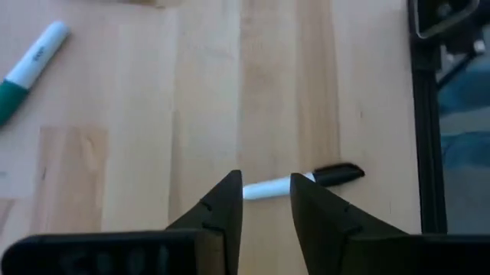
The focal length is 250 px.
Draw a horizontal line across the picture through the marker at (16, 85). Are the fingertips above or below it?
The fingertips appear below the marker at (16, 85) in the picture.
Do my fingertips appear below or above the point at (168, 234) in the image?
The fingertips appear above the point at (168, 234) in the image.
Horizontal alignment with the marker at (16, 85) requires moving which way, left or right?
left
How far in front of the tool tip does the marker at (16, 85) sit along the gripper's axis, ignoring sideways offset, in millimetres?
64 millimetres along the approach axis.
